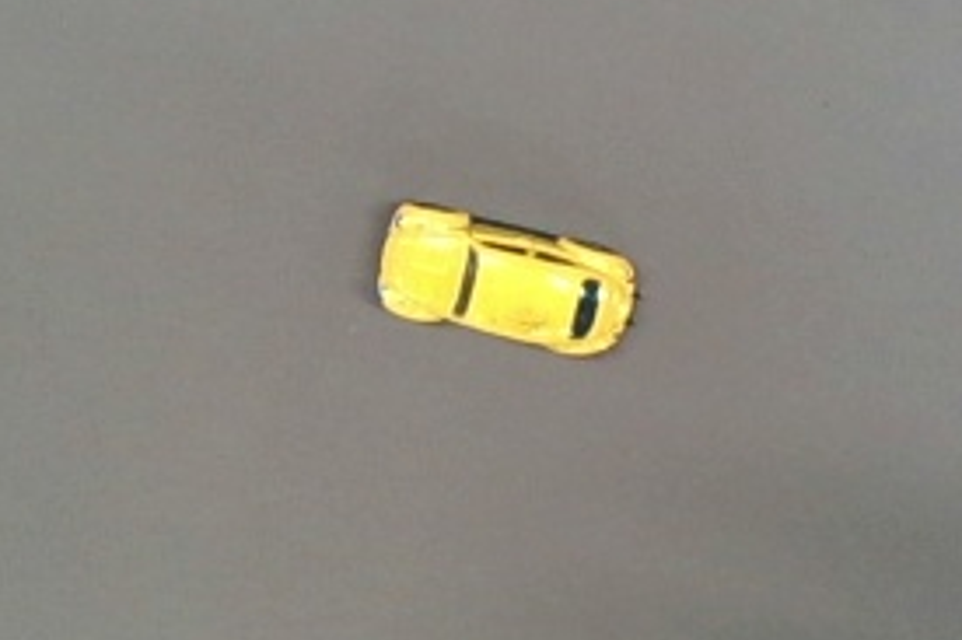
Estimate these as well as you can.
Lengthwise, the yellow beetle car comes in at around 10.6 cm.
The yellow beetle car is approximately 4.5 cm in width.
